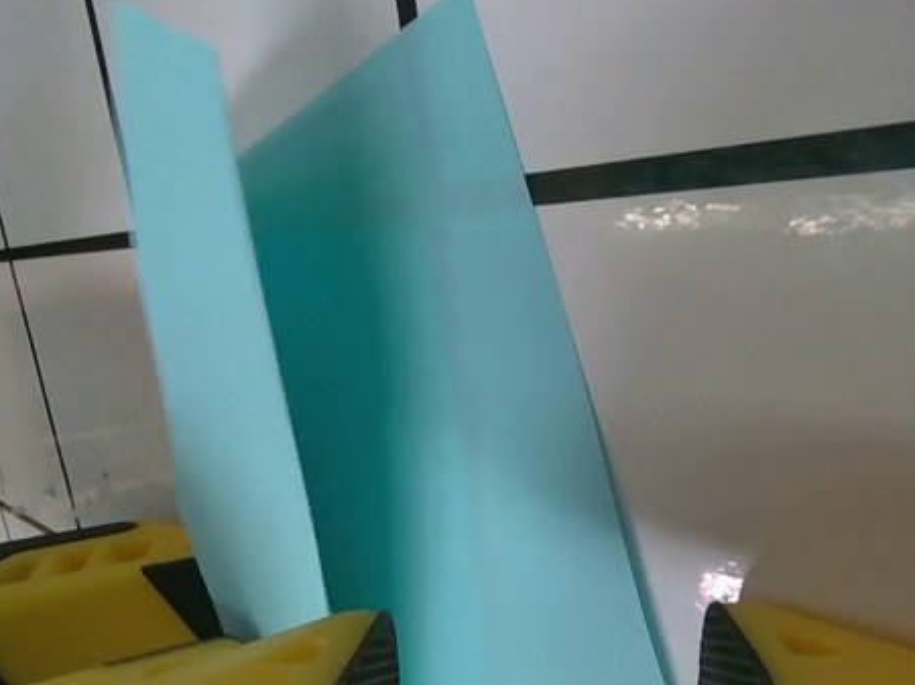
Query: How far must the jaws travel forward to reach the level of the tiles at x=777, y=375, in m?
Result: 0.005 metres.
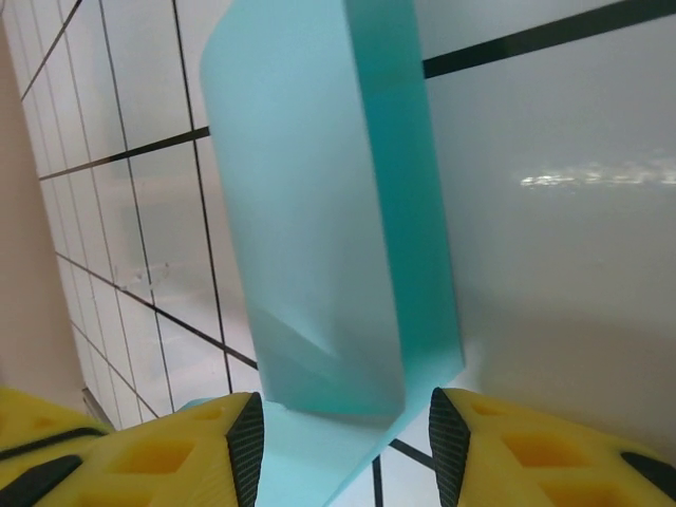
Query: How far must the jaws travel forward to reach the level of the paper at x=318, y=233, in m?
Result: 0.042 metres.
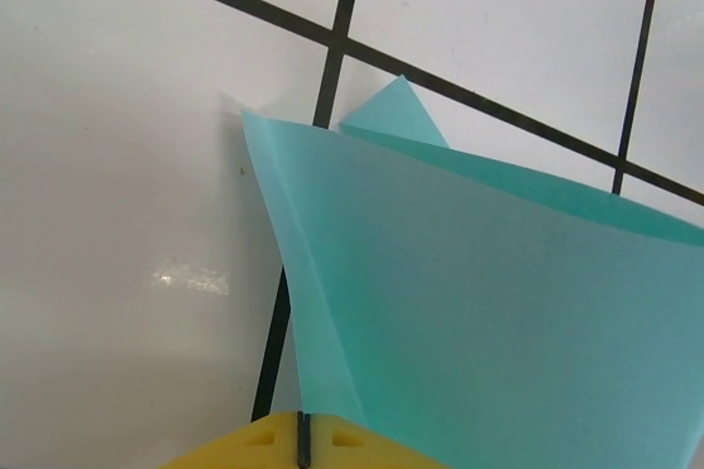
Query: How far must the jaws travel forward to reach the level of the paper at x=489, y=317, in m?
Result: 0.041 metres.
